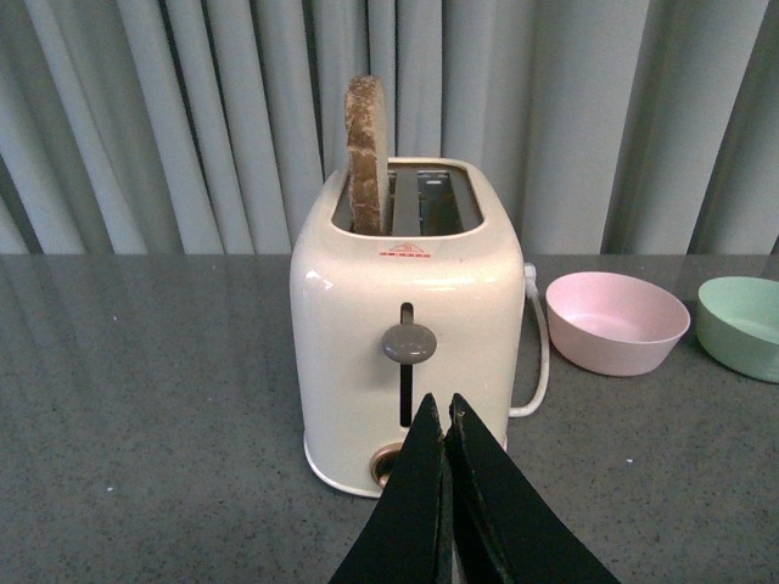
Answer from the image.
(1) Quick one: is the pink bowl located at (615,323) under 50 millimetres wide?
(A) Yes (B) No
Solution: (B) No
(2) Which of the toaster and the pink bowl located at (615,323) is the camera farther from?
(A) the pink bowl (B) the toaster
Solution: (A) the pink bowl
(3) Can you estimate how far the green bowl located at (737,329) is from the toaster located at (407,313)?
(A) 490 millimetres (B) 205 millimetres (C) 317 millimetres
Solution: (C) 317 millimetres
